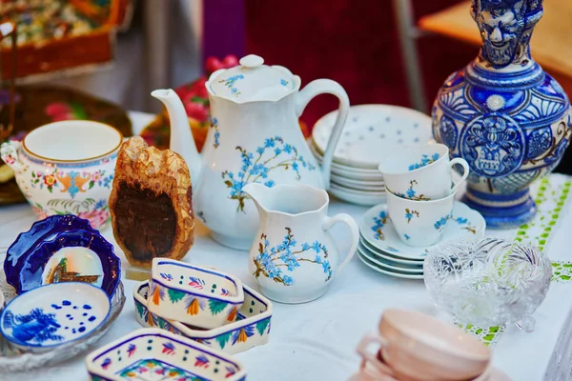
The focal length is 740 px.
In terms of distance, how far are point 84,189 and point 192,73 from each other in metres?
1.40

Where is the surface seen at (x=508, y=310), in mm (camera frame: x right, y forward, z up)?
(256, 849, -139)

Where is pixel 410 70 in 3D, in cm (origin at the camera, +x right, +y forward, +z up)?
(39, 230, 38)

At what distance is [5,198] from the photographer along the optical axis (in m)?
1.13

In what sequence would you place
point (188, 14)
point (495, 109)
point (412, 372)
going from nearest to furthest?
point (412, 372)
point (495, 109)
point (188, 14)

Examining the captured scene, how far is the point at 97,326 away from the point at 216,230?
246mm

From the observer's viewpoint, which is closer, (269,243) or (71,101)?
(269,243)

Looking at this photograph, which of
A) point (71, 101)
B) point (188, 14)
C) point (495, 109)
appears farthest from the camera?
point (188, 14)

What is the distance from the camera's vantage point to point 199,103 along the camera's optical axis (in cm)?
124

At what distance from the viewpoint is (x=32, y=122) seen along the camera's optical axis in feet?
4.34

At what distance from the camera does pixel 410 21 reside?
7.38 ft

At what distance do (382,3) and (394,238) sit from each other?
147 cm

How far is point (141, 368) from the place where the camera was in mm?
797

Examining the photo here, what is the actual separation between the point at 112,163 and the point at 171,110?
0.13 m

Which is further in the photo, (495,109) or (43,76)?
(43,76)

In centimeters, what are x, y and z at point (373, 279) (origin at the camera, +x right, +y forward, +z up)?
(12, 98, -12)

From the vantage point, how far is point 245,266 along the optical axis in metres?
1.01

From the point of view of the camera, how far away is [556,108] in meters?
1.02

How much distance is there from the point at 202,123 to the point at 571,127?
0.57 meters

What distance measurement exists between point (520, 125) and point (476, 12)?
166mm

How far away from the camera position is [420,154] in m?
1.02

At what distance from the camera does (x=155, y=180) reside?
91 centimetres

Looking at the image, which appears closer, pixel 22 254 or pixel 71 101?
pixel 22 254
